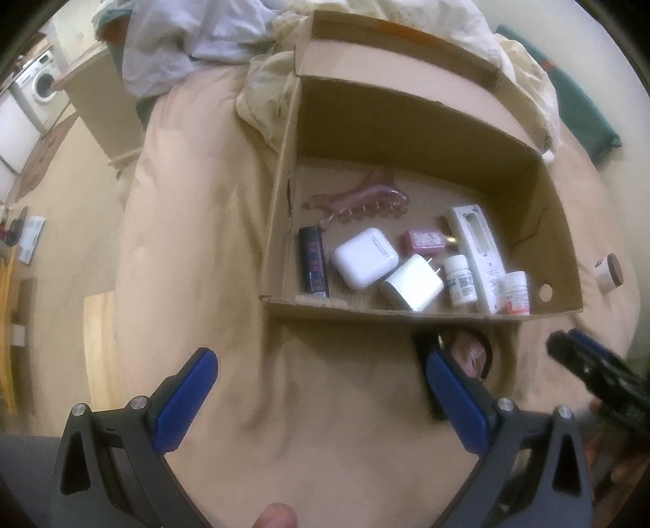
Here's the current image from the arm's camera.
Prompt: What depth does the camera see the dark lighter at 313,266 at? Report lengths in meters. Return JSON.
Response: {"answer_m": 0.211}

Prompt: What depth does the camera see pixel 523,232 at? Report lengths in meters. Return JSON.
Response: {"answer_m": 0.229}

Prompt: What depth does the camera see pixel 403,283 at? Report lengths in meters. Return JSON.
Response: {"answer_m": 0.199}

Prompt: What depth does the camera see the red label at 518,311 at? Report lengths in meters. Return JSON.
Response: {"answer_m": 0.190}

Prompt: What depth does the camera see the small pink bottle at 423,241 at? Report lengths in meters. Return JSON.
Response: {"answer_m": 0.227}

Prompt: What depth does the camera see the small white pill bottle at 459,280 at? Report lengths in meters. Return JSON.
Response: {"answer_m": 0.211}

